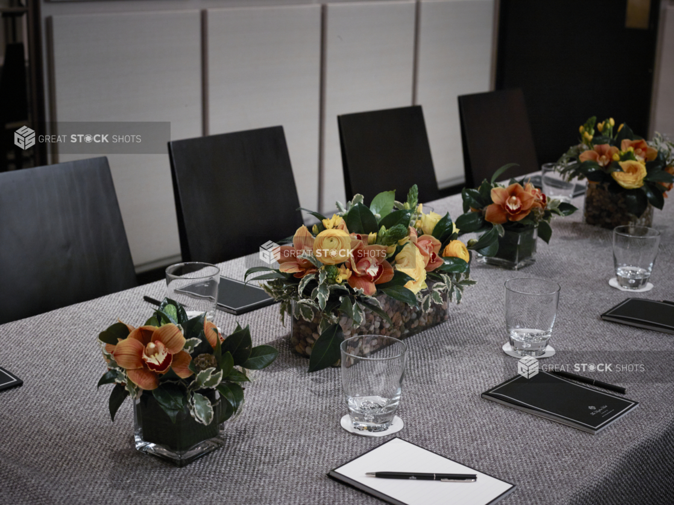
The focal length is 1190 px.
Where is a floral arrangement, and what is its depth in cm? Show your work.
Pixel: (367, 266)
Edges: (270, 294), (489, 240)
Size in pixels = sqrt((489 - 270)**2 + (294 - 240)**2) = 226 px
Actual size ~ 33.1 cm
Distance = focal length * actual size / size in pixels = 1190 * 33.1 / 226 = 174.3 cm
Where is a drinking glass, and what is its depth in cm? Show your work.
Pixel: (372, 379)
Edges: (371, 431), (373, 334)
Size in pixels = sqrt((373 - 371)**2 + (431 - 334)**2) = 97 px
Actual size ~ 12.8 cm
Distance = focal length * actual size / size in pixels = 1190 * 12.8 / 97 = 157.0 cm
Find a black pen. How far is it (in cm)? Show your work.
Pixel: (426, 476)
Edges: (365, 473), (475, 478)
Size in pixels = sqrt((475 - 365)**2 + (478 - 473)**2) = 110 px
Actual size ~ 13.8 cm
Distance = focal length * actual size / size in pixels = 1190 * 13.8 / 110 = 149.3 cm
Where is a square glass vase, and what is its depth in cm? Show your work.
Pixel: (373, 323)
Edges: (291, 337), (446, 311)
Size in pixels = sqrt((446 - 291)**2 + (337 - 311)**2) = 157 px
Actual size ~ 24.1 cm
Distance = focal length * actual size / size in pixels = 1190 * 24.1 / 157 = 182.7 cm
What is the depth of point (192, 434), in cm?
150.1
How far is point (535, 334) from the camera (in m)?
1.836
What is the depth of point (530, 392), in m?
1.703
